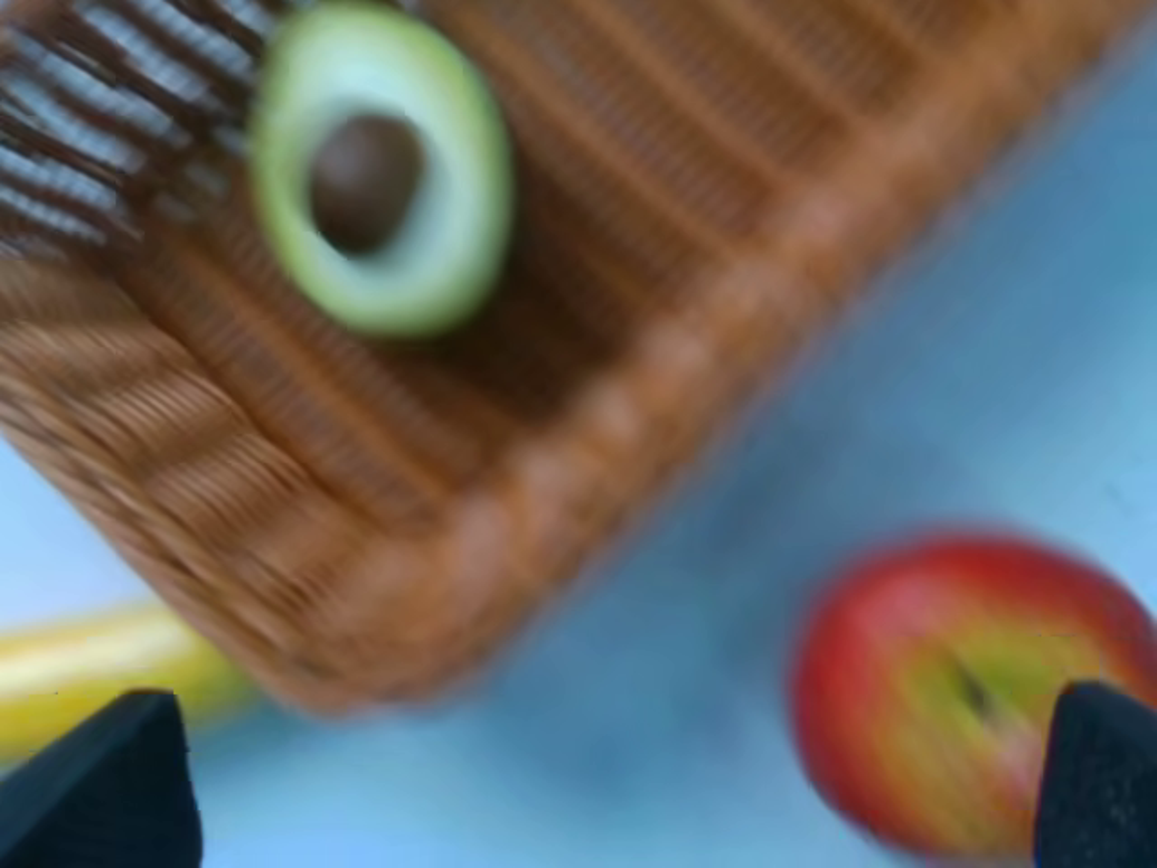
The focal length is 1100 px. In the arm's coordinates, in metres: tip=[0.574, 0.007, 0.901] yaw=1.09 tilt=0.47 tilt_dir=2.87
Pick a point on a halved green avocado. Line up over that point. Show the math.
Halved green avocado: at (380, 143)
Spot straight below the gripper: (638, 582)
Offset right in the picture ≈ -0.062 m
Offset up in the picture ≈ 0.110 m
Picture right, in the arm's axes = (cos(yaw), sin(yaw)) = (cos(1.09), sin(1.09)) = (0.462, 0.887)
Picture up, in the arm's axes = (-sin(yaw), cos(yaw)) = (-0.887, 0.462)
Move = offset right · picture right + offset up · picture up = -0.062 · (0.462, 0.887) + 0.110 · (-0.887, 0.462) = (-0.126, -0.004) m
Target = tip + move = (0.574, 0.007) + (-0.126, -0.004) = (0.448, 0.003) m
Length of the move = √((-0.126)² + (-0.004)²) = 0.126 m
Lined up to begin with (within 0.02 m)? 0.126 ≥ 0.02, so no
